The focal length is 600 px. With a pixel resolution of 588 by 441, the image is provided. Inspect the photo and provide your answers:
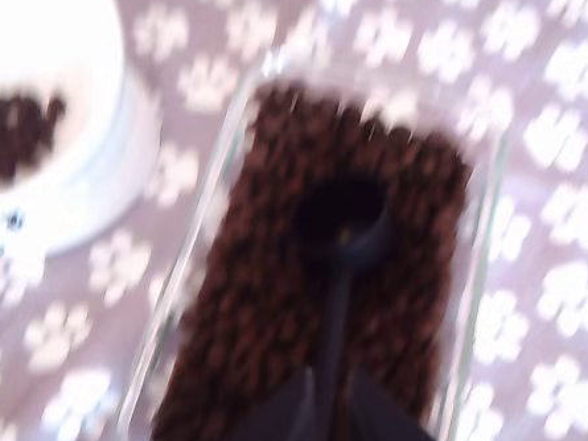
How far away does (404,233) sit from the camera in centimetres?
26.0

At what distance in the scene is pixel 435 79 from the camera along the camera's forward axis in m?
0.331

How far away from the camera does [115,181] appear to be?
299mm

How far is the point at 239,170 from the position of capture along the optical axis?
26.5cm

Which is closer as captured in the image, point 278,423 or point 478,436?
point 278,423

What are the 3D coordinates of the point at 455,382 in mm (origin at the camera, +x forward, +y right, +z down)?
(254, 70, 70)

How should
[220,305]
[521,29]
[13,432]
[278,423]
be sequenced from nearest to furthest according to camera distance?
[278,423] < [220,305] < [13,432] < [521,29]

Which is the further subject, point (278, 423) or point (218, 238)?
point (218, 238)

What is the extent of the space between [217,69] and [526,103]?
0.170 metres

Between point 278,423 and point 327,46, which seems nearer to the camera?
point 278,423

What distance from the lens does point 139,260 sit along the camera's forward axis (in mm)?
298

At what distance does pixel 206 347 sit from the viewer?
9.21 inches

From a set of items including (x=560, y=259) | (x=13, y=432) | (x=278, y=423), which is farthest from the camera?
(x=560, y=259)

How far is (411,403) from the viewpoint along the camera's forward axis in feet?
0.724

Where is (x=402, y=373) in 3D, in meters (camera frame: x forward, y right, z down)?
(0.228, 0.042, 0.059)

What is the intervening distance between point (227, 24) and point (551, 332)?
0.241 metres

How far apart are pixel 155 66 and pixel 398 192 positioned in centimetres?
16.2

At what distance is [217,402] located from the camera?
22.8 cm

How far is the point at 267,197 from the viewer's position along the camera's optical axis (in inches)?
10.25

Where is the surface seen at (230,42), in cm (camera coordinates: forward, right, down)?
(34.8, -3.6, -10.0)

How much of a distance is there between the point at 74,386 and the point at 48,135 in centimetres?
11.5

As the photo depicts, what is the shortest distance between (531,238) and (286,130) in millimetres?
132

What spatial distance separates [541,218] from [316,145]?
12.1 cm
